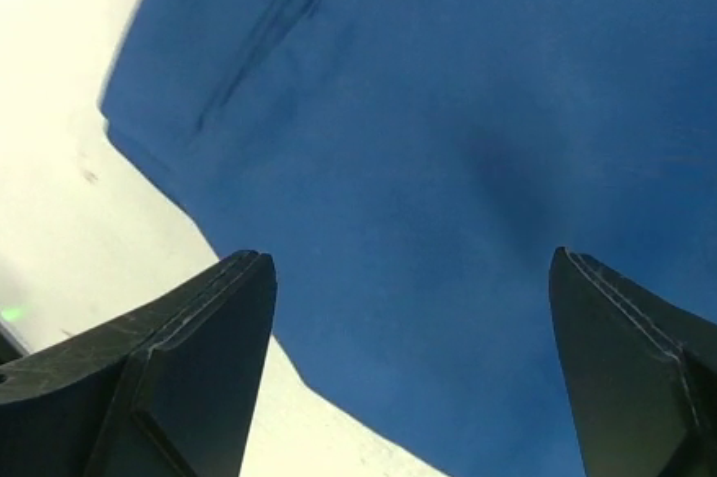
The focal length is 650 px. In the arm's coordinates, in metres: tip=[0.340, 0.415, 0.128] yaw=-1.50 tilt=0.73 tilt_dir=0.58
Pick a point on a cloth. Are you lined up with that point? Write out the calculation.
Cloth: pixel (459, 31)
Where the gripper would land if lowered vertically: (489, 183)
Offset right in the picture ≈ -0.014 m
Offset up in the picture ≈ 0.049 m
Picture right, in the arm's axes = (cos(yaw), sin(yaw)) = (cos(-1.50), sin(-1.50)) = (0.071, -0.997)
Picture up, in the arm's axes = (-sin(yaw), cos(yaw)) = (0.997, 0.071)
Move = offset right × picture right + offset up × picture up = -0.014 × (0.071, -0.997) + 0.049 × (0.997, 0.071) = (0.048, 0.017) m
Goal = tip + move = (0.340, 0.415) + (0.048, 0.017) = (0.388, 0.432) m
Distance to move = √(0.048² + 0.017²) = 0.051 m
Lined up (within 0.02 m)? 0.051 ≥ 0.02, so no
